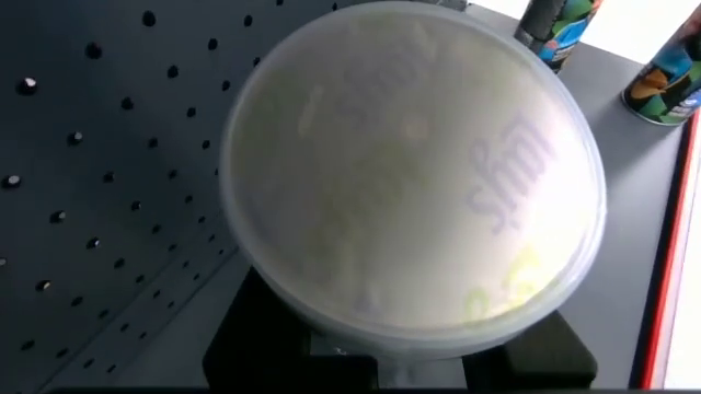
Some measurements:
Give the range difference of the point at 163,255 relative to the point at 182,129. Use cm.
3.6 cm
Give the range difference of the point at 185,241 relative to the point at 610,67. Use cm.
-19.1 cm
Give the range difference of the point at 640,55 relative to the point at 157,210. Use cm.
23.1 cm
